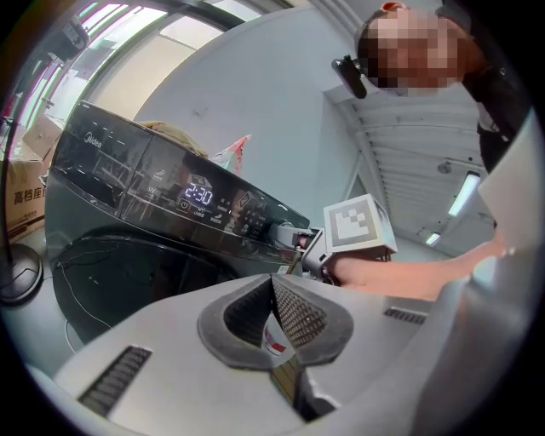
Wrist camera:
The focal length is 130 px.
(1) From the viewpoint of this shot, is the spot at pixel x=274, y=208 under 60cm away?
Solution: yes
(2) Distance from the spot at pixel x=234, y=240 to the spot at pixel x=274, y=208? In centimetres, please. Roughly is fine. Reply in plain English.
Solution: Straight-line distance, the spot at pixel x=274, y=208 to the spot at pixel x=234, y=240: 10cm.
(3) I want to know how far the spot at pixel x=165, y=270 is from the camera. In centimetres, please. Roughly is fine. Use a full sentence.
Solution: From where the picture was taken, the spot at pixel x=165, y=270 is about 15cm away.
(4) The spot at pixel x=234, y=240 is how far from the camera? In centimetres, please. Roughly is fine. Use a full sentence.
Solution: In camera coordinates, the spot at pixel x=234, y=240 has a depth of 23cm.
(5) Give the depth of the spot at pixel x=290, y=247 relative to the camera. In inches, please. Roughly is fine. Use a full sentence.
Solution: In this image, the depth of the spot at pixel x=290, y=247 is roughly 8in.
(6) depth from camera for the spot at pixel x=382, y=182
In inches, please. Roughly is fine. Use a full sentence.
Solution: In camera coordinates, the spot at pixel x=382, y=182 has a depth of 92in.
